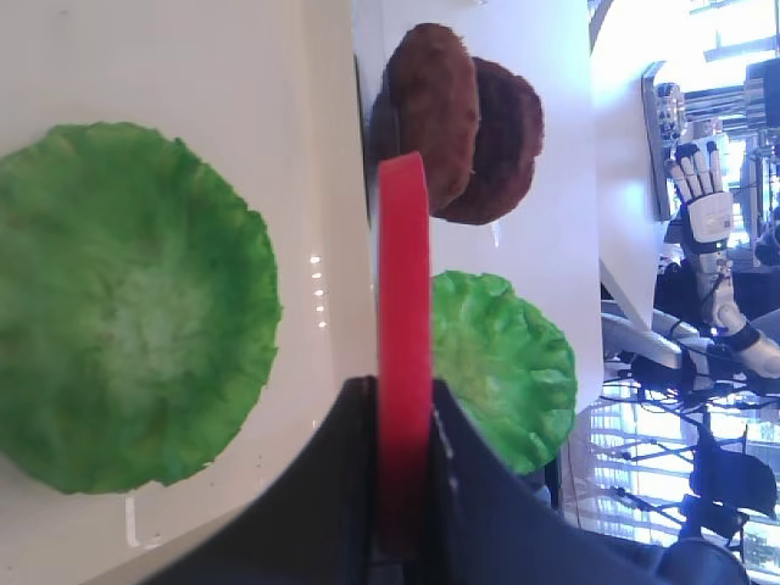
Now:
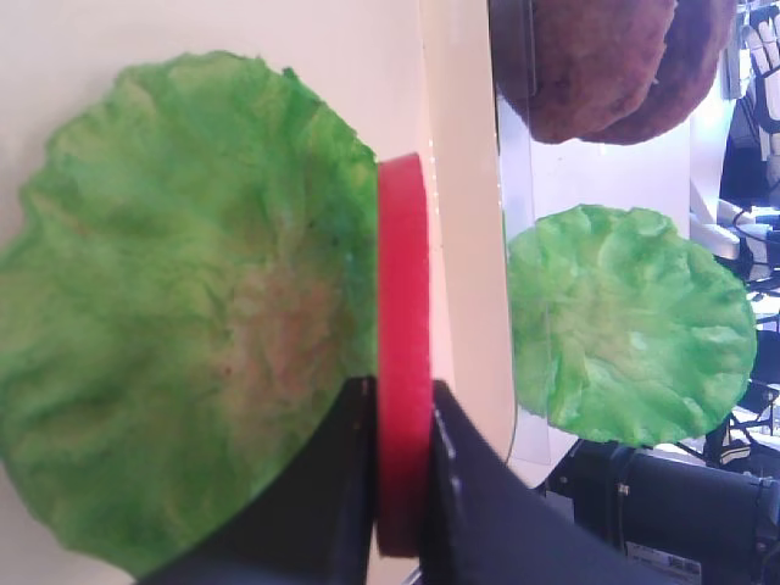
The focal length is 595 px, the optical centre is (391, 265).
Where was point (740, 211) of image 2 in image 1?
[677, 322]
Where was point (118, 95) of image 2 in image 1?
[48, 141]
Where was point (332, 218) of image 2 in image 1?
[210, 246]
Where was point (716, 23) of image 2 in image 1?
[526, 136]
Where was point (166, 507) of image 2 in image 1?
[48, 426]
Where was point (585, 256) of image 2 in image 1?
[451, 312]
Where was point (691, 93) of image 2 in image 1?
[514, 185]
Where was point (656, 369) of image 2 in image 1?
[507, 408]
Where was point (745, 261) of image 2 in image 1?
[688, 371]
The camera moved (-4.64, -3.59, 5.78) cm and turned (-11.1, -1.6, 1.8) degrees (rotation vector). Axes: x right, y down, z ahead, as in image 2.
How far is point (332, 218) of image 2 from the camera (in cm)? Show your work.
Match in image 1: (210, 246)
Lens distortion: small
Without the rotation = (210, 246) rotated by (11.1, 1.6, -1.8) degrees = (222, 135)
Shift in x = 222 - 332 = -110 px
Pixels from centre = 222 - 391 = -169 px
Depth = (focal length * move right - pixels from centre * move ahead) / shift = (595 * (-4.64) - (-169) * 5.78) / (-110) = (-2760.8 - (-976.82)) / (-110) = -1783.98 / (-110) = 16.2 cm
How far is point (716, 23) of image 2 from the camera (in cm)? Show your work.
Match in image 1: (526, 136)
Lens distortion: small
Without the rotation = (526, 136) rotated by (11.1, 1.6, -1.8) degrees = (547, 2)
Shift in x = 547 - 716 = -169 px
Pixels from centre = 547 - 391 = 156 px
Depth = (focal length * move right - pixels from centre * move ahead) / shift = (595 * (-4.64) - 156 * 5.78) / (-169) = (-2760.8 - 901.68) / (-169) = -3662.48 / (-169) = 21.7 cm
